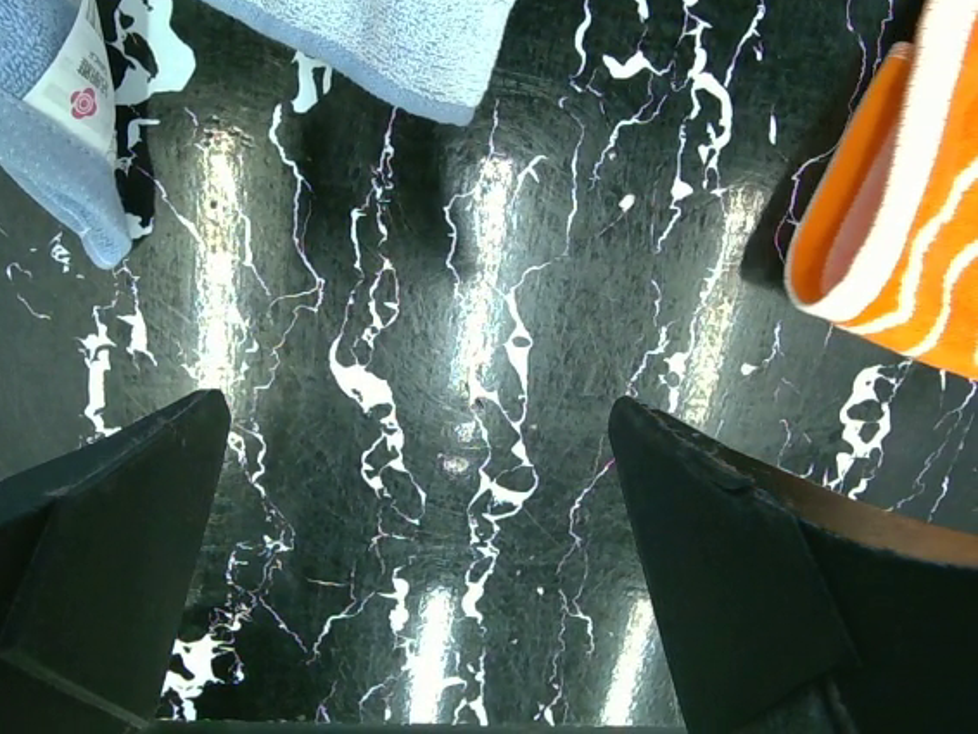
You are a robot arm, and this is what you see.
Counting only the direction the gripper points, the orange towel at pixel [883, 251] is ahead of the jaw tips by 90 mm.
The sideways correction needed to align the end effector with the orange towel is 160 mm right.
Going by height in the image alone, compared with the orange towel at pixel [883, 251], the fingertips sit lower.
